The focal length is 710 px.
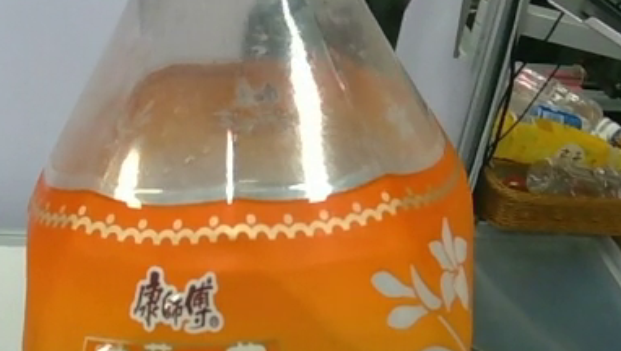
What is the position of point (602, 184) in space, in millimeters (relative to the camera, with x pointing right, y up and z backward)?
(406, -14, -984)

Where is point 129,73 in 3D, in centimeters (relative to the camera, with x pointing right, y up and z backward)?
(-2.3, 1.3, -9.0)

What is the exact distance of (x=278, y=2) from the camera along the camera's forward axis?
0.291 feet

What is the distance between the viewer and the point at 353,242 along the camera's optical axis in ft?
0.263

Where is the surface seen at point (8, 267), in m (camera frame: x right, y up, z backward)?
(-0.355, -0.108, -0.816)

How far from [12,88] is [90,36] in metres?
0.117

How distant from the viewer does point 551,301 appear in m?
0.876

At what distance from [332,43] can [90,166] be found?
0.034m

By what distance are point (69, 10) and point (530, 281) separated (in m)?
0.644

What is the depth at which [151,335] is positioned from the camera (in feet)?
0.253

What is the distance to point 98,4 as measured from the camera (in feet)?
2.546

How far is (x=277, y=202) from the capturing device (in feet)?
0.262

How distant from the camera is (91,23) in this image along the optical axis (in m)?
0.787

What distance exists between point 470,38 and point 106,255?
82.5cm

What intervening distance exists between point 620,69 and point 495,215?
632 mm

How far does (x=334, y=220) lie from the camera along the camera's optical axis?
0.080m

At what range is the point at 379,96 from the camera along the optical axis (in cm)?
9.1

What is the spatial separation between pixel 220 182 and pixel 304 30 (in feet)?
0.074
